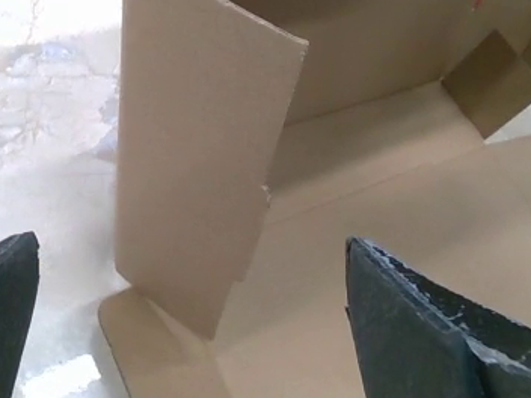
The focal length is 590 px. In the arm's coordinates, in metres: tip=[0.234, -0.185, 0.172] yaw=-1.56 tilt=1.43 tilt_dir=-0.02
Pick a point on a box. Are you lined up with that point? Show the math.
Box: pixel (319, 83)
Where the gripper would land if lowered straight down: (126, 386)
Gap right in the image ≈ 0.099 m
Gap up in the image ≈ 0.174 m
Image right, in the arm's axes = (cos(yaw), sin(yaw)) = (cos(-1.56), sin(-1.56)) = (0.011, -1.000)
Image up, in the arm's axes = (-sin(yaw), cos(yaw)) = (1.000, 0.011)
Move = gap right × image right + gap up × image up = 0.099 × (0.011, -1.000) + 0.174 × (1.000, 0.011) = (0.175, -0.097) m
New position = tip + move = (0.234, -0.185) + (0.175, -0.097) = (0.409, -0.282) m
Distance to move = √(0.175² + (-0.097)²) = 0.200 m
Lined up (within 0.02 m)? 0.200 ≥ 0.02, so no
